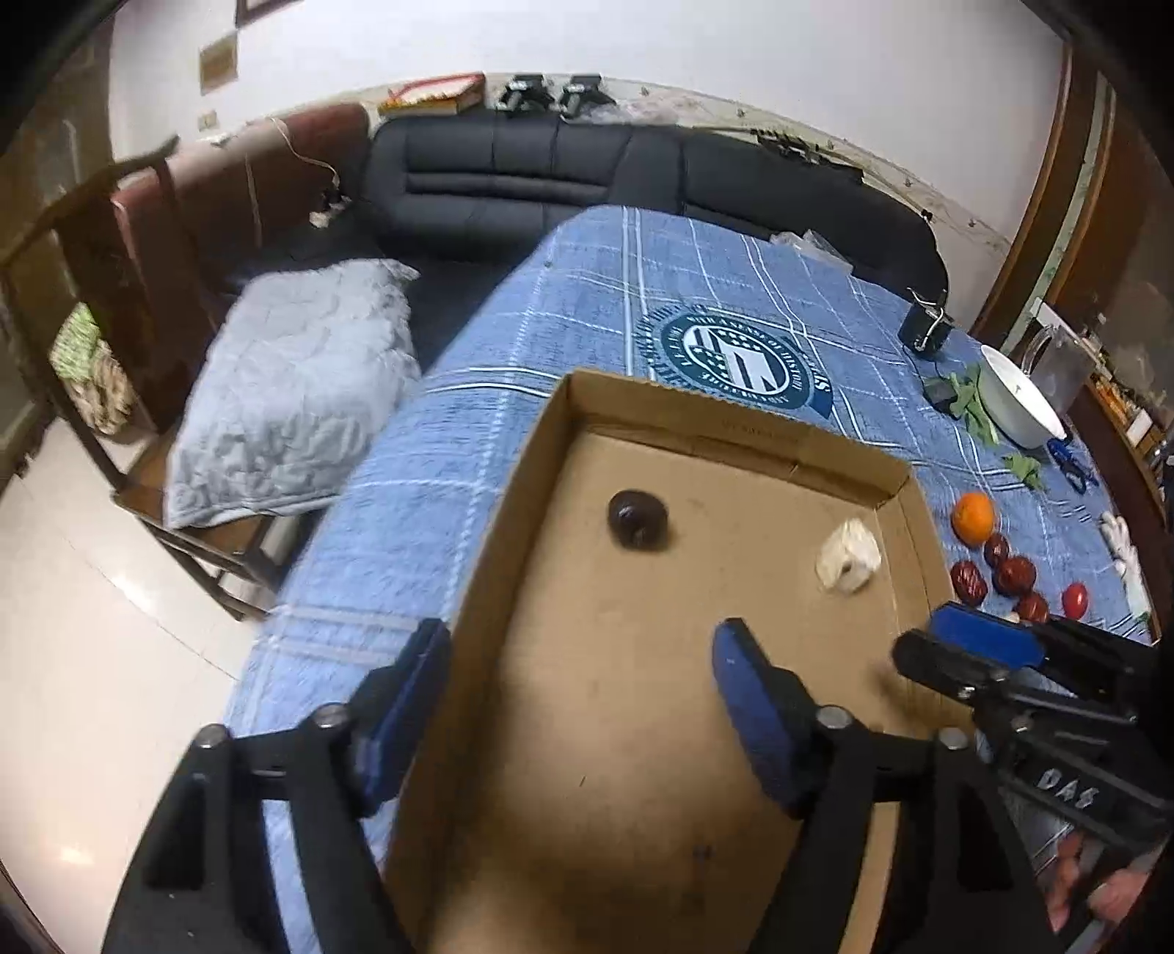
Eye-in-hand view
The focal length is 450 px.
Moving the small dark fruit at pixel (x=637, y=518) horizontally to reach the blue checked cloth at pixel (x=389, y=558): right or left? Left.
To get the small dark fruit at pixel (x=637, y=518) onto the cardboard box at pixel (x=585, y=803), is the required image direction down or up? Down.
Is the cardboard box at pixel (x=585, y=803) to the left or right of the blue checked cloth at pixel (x=389, y=558) in the image? Right.
can you tell me if the blue checked cloth at pixel (x=389, y=558) is down or up from the cardboard box at pixel (x=585, y=803) in the picture? Up.
Is the small dark fruit at pixel (x=637, y=518) wider than what fits between fingers that open to 4 cm? True or false? False.
